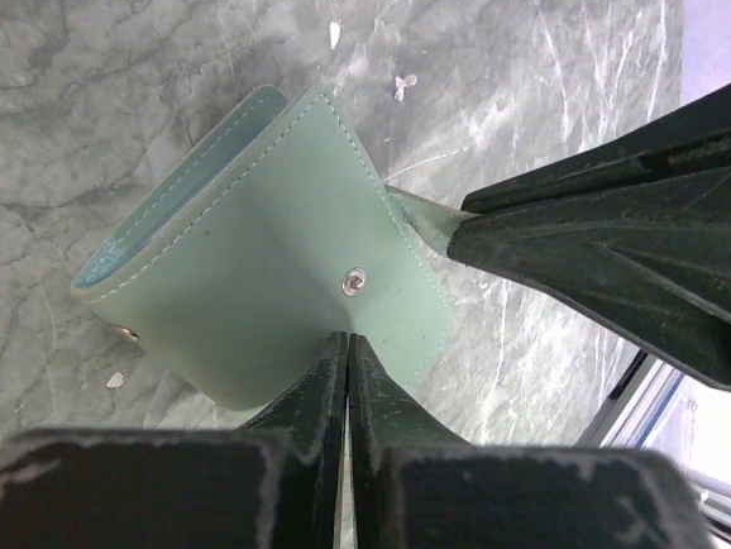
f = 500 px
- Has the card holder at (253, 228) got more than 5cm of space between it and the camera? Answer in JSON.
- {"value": true}
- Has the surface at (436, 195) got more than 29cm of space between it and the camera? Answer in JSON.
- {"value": false}
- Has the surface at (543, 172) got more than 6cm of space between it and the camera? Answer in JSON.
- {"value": true}
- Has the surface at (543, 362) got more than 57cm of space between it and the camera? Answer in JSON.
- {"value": false}
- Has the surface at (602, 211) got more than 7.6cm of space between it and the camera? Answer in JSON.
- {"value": true}
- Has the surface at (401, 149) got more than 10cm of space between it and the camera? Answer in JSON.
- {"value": true}
